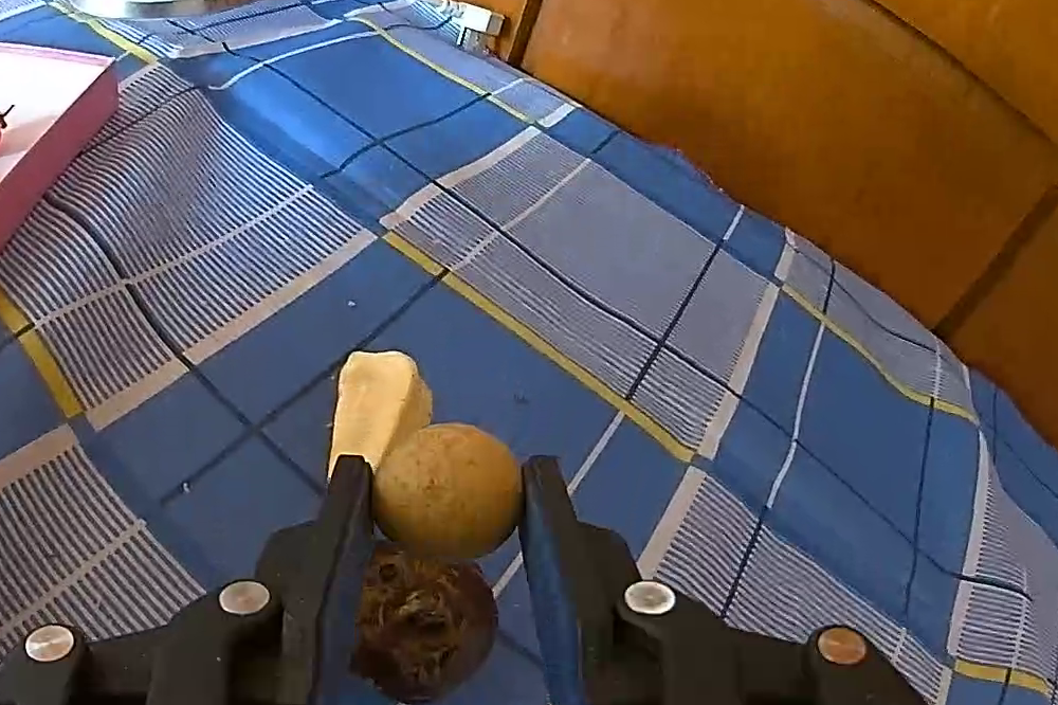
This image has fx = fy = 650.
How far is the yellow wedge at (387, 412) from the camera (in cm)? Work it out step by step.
Actual size: about 3.1 cm
Opposite edges: (334, 411), (431, 413)
Apparent size = sqrt((431 - 334)^2 + (413 - 411)^2) = 97 px
Distance = focal length * actual size / apparent size = 650 * 3.1 / 97 = 20.8 cm
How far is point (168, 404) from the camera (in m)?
0.21
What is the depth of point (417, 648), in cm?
15.5
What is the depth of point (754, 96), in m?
0.39
